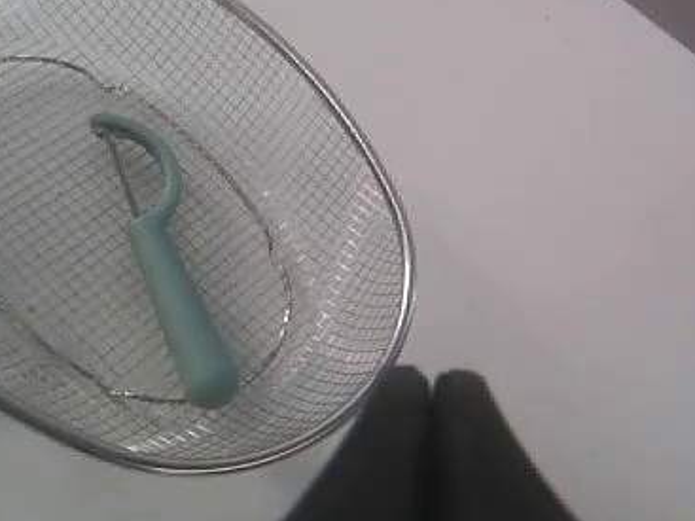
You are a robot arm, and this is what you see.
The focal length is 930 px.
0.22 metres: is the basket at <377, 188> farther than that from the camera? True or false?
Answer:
True.
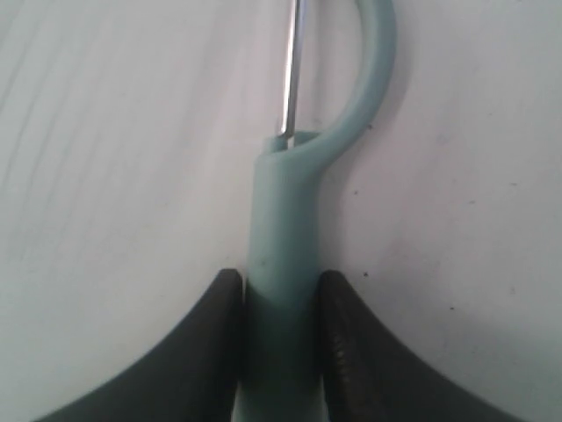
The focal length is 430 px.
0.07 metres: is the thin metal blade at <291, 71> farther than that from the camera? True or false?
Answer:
True.
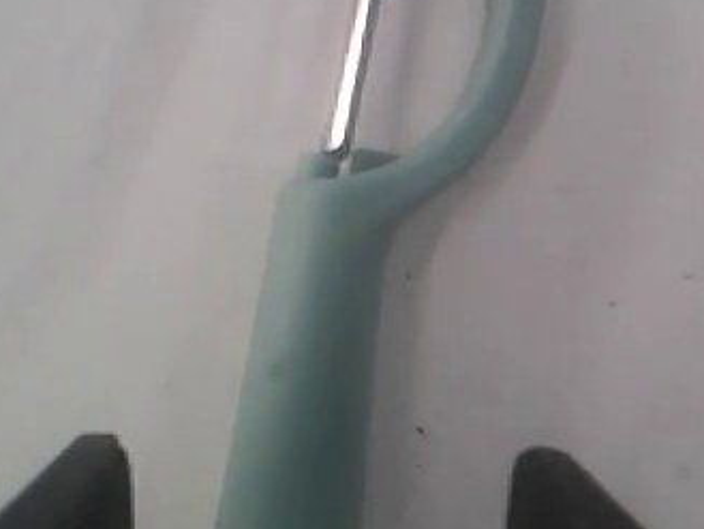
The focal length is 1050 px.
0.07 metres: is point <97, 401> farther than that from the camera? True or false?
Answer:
True.
